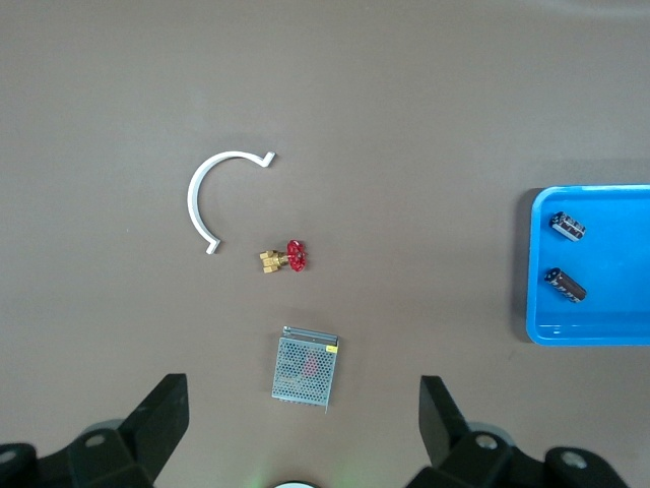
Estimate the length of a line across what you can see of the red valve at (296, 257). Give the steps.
Physical size ≈ 4.8 cm
Edge pixels: (295, 270), (298, 241)
Size in pixels = √((298 − 295)² + (270 − 241)²) = 29 px
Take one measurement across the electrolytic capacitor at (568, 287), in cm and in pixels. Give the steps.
Physical size ≈ 7.0 cm
Edge pixels: (548, 271), (582, 299)
Size in pixels = √((582 − 548)² + (299 − 271)²) = 44 px
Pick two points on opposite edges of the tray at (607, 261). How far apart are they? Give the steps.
Physical size ≈ 26.0 cm
Edge pixels: (588, 186), (588, 345)
Size in pixels = 345 − 186 = 159 px
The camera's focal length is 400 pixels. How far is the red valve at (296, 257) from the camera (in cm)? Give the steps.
Depth = focal length × physical size ÷ size in pixels = 400 × 4.8 ÷ 29 = 66.2 cm
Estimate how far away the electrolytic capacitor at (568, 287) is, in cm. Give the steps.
Depth = focal length × physical size ÷ size in pixels = 400 × 7.0 ÷ 44 = 63.6 cm
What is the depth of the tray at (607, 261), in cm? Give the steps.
Depth = focal length × physical size ÷ size in pixels = 400 × 26.0 ÷ 159 = 65.4 cm
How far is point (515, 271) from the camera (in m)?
0.669
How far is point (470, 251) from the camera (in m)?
0.667
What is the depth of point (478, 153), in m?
0.645
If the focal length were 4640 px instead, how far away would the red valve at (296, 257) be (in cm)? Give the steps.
Depth = focal length × physical size ÷ size in pixels = 4640 × 4.8 ÷ 29 = 768.0 cm
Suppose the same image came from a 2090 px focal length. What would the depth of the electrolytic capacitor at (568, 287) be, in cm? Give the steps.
Depth = focal length × physical size ÷ size in pixels = 2090 × 7.0 ÷ 44 = 332.5 cm
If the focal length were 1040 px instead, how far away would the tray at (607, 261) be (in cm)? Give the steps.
Depth = focal length × physical size ÷ size in pixels = 1040 × 26.0 ÷ 159 = 170.1 cm
